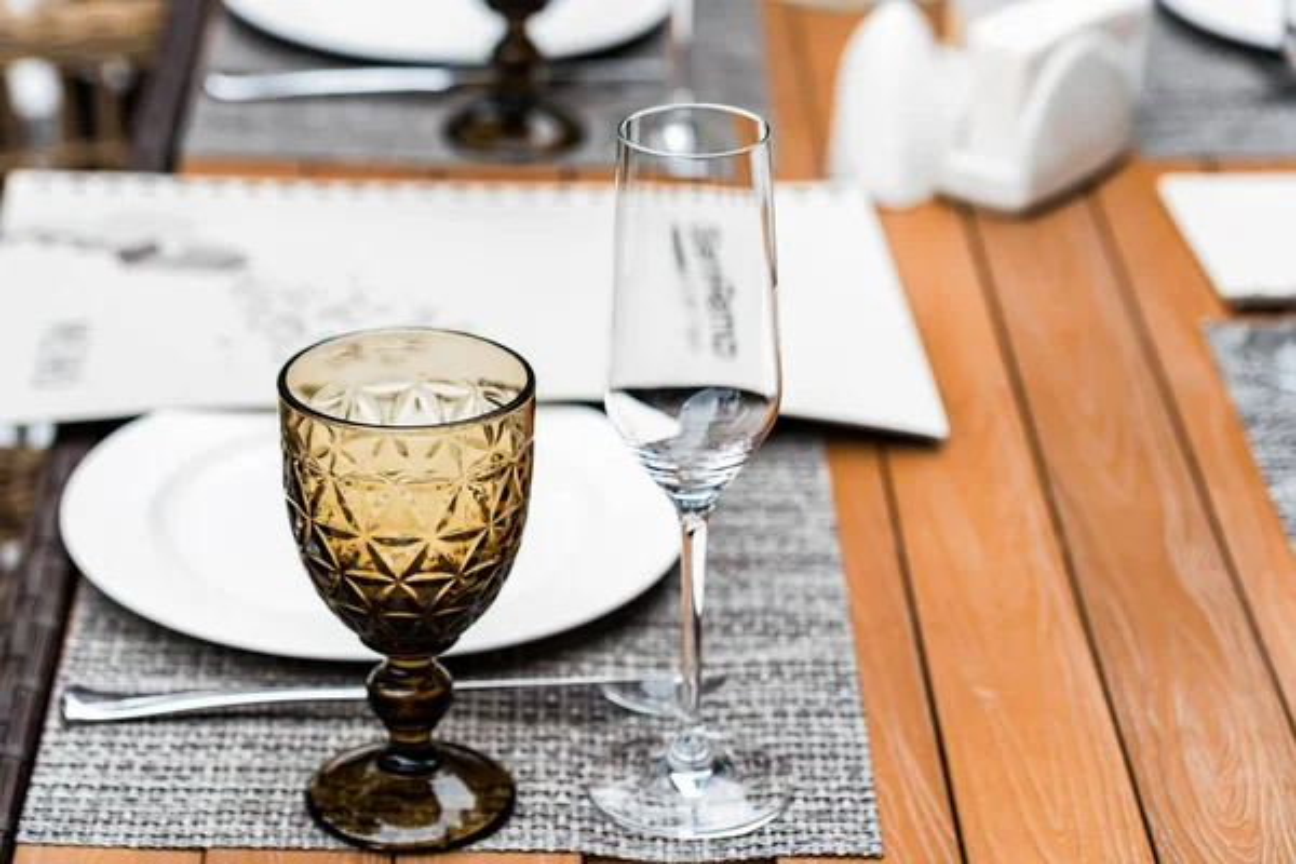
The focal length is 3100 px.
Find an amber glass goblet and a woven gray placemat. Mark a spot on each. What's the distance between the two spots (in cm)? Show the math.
Amber glass goblet: pixel (409, 554), depth ≈ 100.0 cm
Woven gray placemat: pixel (525, 731), depth ≈ 109.6 cm
Gap in the image plane ≈ 7.5 cm
Depth gap = 109.6 - 100.0 = 9.6 cm
Straight-line distance = sqrt(gap in the image plane^2 + depth gap^2) = sqrt(7.5^2 + 9.6^2) = 12.2 cm
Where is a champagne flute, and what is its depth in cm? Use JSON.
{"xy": [694, 422], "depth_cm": 102.1}
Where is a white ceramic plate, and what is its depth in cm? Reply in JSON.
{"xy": [251, 575], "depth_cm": 117.1}
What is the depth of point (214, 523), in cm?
120.5
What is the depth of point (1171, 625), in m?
1.177
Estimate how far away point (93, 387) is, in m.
1.306
